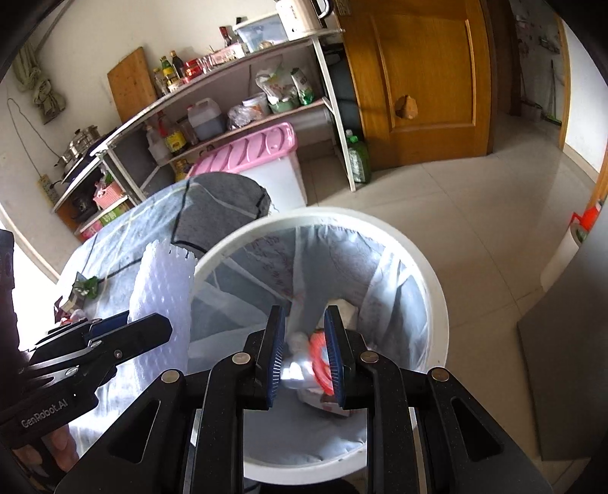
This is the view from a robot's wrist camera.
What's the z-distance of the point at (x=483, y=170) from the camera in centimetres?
92.2
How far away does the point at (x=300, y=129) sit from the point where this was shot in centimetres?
117.0
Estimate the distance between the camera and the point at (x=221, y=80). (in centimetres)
92.9
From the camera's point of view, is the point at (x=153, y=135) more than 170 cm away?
no
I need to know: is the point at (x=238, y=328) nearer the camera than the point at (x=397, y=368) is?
no
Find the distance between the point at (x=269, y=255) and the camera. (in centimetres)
27.0
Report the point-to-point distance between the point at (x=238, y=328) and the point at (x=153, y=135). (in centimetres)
124.6
